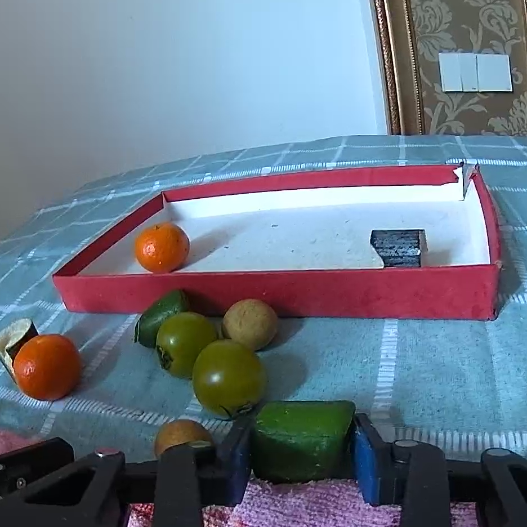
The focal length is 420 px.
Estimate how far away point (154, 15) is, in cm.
70.8
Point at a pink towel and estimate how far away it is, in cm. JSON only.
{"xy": [306, 518], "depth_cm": 12.5}
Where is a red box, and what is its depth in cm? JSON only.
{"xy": [283, 295], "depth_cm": 23.5}
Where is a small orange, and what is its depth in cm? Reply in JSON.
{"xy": [161, 246], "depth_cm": 30.4}
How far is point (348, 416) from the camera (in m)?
0.127
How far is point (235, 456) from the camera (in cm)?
9.9
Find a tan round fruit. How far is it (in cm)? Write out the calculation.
Position in the image: (249, 322)
Opposite edges: (226, 311), (276, 335)
Apparent size = √((276 - 226)² + (335 - 311)²) = 55 px
True size ≈ 2.9 cm
Distance = focal length · true size / apparent size = 420 · 2.9 / 55 = 22.1 cm
